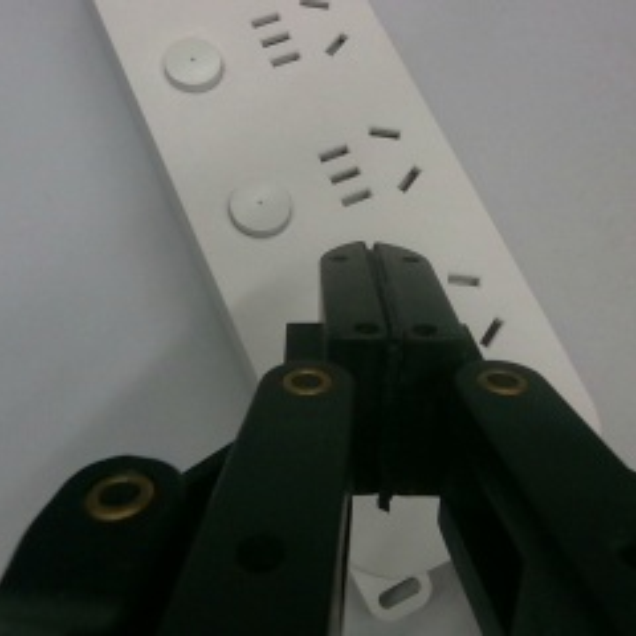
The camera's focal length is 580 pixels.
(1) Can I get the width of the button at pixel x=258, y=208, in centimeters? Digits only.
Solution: 1.4
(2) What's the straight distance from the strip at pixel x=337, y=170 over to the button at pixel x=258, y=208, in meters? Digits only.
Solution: 0.022
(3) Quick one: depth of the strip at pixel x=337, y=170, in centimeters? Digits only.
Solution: 13.9
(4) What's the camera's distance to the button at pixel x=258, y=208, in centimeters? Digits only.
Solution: 13.3
